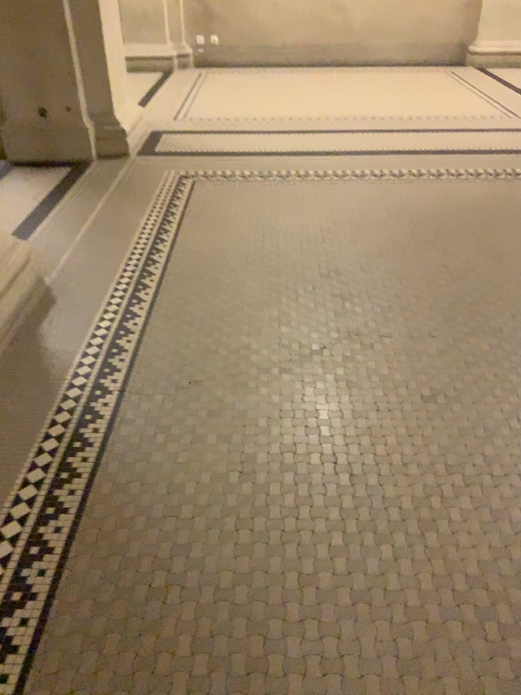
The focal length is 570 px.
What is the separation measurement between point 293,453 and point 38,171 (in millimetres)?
3199

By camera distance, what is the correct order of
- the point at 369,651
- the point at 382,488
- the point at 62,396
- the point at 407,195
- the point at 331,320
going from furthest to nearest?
the point at 407,195, the point at 331,320, the point at 62,396, the point at 382,488, the point at 369,651

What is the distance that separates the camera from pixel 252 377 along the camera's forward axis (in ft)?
6.64

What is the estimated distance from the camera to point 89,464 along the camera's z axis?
1681mm

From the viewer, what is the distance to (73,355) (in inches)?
84.1

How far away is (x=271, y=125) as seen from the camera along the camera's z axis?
485 cm

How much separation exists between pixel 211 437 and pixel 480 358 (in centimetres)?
103

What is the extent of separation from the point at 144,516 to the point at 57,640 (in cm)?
36

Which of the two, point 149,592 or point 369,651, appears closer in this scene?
point 369,651

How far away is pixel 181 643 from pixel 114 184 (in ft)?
10.2

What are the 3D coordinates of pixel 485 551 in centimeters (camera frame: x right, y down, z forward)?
(56, 52, 142)

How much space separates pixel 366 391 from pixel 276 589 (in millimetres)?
803

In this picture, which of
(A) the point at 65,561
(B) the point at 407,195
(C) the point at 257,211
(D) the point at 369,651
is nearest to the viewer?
(D) the point at 369,651

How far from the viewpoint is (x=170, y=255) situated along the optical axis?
284cm

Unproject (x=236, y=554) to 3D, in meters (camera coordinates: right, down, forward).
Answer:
(-0.06, 0.53, 1.42)

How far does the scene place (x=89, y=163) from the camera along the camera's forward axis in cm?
414

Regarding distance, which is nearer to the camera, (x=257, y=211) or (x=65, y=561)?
(x=65, y=561)

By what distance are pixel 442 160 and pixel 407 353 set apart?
2.52 m

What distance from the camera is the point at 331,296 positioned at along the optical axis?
2.50m

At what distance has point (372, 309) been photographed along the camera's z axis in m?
2.40

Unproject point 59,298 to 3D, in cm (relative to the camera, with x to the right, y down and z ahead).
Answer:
(-87, -18, 249)

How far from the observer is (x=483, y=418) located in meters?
1.82

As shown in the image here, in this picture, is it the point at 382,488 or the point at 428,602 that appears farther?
the point at 382,488
